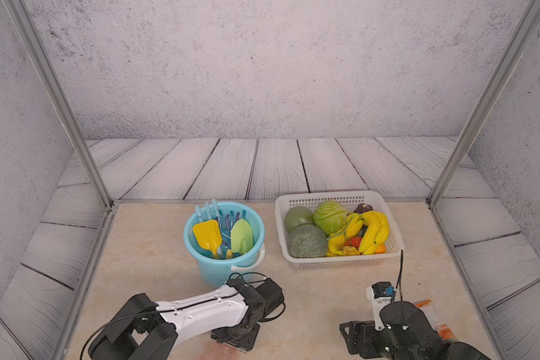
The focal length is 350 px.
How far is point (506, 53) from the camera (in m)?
0.87
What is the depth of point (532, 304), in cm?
84.3
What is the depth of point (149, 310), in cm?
49.6
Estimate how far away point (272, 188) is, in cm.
123.7
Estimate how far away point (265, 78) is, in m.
0.94
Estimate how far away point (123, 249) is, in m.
1.11
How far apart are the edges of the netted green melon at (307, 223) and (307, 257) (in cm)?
9.7
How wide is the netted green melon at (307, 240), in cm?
11.0
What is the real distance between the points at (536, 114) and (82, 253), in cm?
130.2
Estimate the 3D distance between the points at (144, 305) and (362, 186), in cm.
95.3
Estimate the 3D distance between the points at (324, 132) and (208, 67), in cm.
39.4
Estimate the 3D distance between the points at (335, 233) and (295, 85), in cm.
43.9
